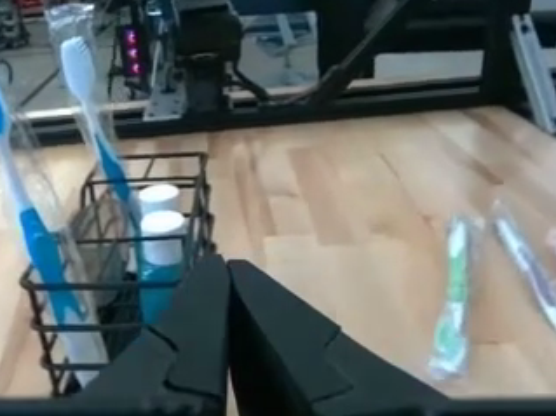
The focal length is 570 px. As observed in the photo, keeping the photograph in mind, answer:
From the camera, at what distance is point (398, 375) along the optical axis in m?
0.068

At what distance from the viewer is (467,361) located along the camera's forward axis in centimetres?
33.7

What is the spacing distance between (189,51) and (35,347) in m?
0.408

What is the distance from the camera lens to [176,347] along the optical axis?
69 mm

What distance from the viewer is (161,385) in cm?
6.0

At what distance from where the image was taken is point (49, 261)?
0.738 ft

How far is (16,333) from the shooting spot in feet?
1.127

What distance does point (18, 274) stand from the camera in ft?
1.315

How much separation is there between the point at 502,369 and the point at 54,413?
1.093 feet

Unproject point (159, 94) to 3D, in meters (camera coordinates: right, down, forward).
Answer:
(-0.144, -0.137, 0.665)

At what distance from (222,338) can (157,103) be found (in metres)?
0.620

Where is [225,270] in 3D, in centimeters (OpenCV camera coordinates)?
(-0.9, 1.1, 9.9)

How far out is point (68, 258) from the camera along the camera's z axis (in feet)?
0.755

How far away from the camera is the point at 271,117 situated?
0.676 meters

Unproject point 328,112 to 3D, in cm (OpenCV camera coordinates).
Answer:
(5.6, -11.3, 68.3)
